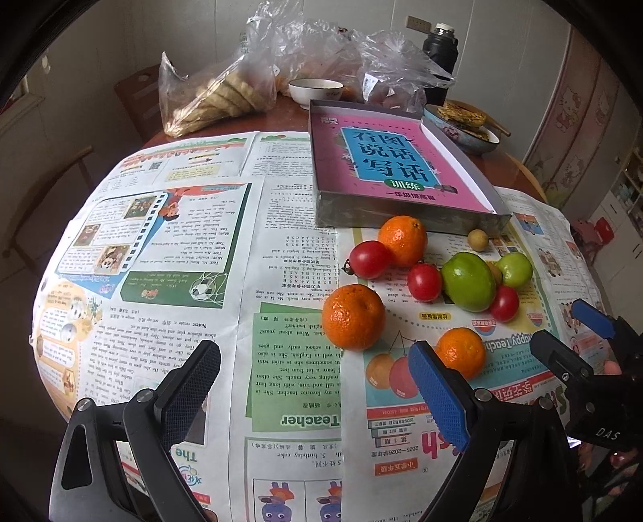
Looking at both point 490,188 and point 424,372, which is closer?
point 424,372

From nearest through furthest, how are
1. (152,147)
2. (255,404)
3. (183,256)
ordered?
1. (255,404)
2. (183,256)
3. (152,147)

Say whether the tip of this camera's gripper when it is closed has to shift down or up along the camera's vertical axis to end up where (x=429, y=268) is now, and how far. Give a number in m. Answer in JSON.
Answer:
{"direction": "up", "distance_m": 0.040}

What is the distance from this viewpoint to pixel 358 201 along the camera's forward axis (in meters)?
0.20

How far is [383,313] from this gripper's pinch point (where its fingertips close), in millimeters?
49

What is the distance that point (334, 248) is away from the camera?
0.705 feet

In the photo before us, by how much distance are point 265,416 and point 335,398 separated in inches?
1.79

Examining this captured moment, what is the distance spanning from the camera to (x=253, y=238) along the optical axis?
215 millimetres

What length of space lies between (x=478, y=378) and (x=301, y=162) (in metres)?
0.30

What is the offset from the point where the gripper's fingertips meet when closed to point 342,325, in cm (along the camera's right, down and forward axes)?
(1.5, -0.6, 0.9)

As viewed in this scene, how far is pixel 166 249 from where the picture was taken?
0.20 m

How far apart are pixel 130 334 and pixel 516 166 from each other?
2.577 ft

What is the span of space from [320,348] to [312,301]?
0.04 metres

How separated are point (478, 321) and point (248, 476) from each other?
0.21 meters

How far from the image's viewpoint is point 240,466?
0.11 m

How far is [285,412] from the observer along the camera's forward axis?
0.13 metres

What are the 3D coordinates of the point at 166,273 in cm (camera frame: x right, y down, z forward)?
(-12.8, -0.1, 18.6)

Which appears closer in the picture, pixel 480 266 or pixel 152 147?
pixel 480 266

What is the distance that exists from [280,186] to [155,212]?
0.15m

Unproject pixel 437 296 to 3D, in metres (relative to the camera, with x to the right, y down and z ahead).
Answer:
(0.095, 0.017, 0.177)

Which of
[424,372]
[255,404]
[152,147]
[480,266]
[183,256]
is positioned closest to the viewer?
[424,372]

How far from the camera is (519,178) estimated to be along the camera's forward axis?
39.1 centimetres

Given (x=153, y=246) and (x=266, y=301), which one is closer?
(x=266, y=301)

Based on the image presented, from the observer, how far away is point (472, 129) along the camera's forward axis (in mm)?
370

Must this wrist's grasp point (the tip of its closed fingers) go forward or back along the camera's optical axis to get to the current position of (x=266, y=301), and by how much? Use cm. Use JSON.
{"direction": "forward", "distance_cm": 4.9}

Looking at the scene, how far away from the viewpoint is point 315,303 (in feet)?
0.60

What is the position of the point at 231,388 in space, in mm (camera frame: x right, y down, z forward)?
(-54, 73, 141)
